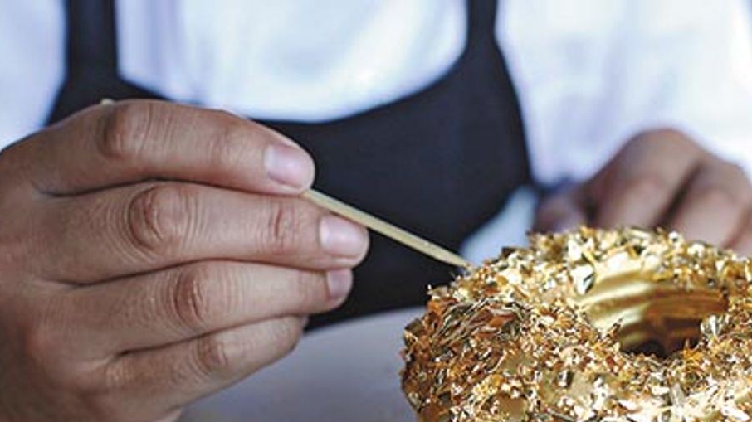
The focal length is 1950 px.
**Question:** How much farther from the camera is the point at (655,188) than the point at (60,303)? Use cm.
**Answer:** 13.5 cm

**Question:** what is distance of the wooden skewer stick to the camera
Use cm.
**Answer:** 44.2 cm

**Question:** How far into the scene is the point at (502,393), counting from the camera? Use cm.
**Answer:** 39.3 cm

**Question:** From where this photo was taken, how far away is the point at (188,241)? Use cm.
**Answer:** 42.5 cm

